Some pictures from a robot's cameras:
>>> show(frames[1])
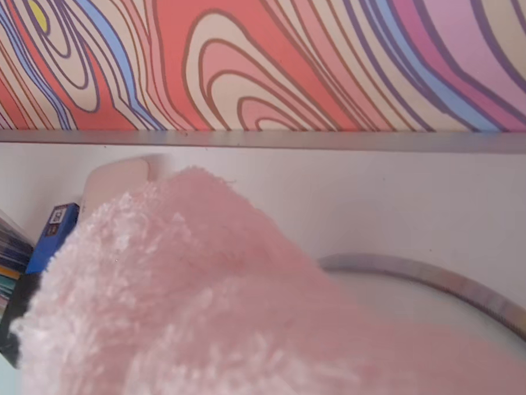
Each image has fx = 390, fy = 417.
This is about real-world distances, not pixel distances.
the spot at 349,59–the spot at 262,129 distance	0.10 meters.
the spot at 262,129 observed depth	0.41 meters.
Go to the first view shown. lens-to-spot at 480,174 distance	0.33 meters.
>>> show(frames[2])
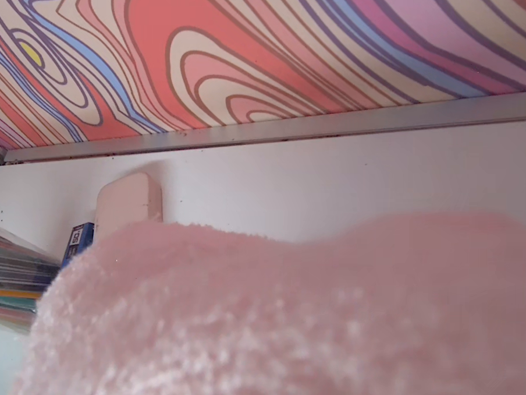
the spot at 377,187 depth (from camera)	0.33 meters.
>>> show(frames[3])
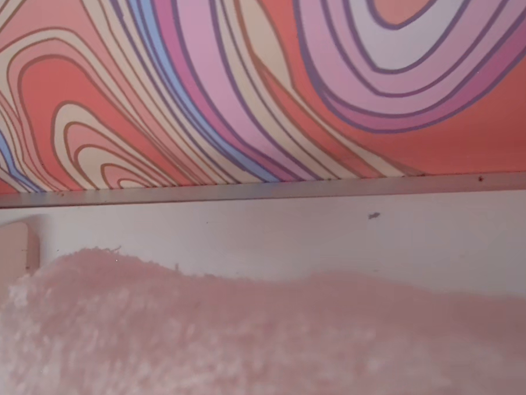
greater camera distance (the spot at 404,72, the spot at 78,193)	The spot at 78,193.
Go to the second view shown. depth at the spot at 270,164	0.37 meters.
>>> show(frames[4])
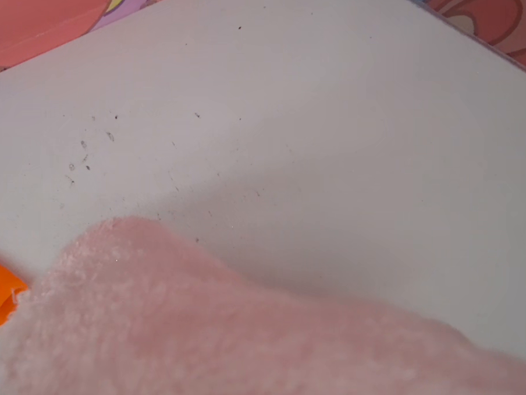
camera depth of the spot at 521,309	0.23 meters.
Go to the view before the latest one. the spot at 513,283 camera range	0.36 meters.
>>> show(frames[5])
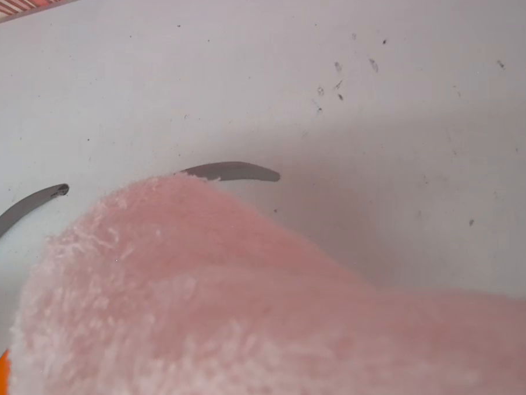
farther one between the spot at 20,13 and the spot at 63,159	The spot at 20,13.
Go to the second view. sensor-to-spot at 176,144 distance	0.44 meters.
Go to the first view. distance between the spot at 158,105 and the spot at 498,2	0.28 meters.
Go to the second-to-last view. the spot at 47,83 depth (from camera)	0.36 meters.
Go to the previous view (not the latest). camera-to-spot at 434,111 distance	0.31 meters.
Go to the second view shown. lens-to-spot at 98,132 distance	0.50 meters.
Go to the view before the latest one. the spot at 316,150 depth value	0.30 meters.
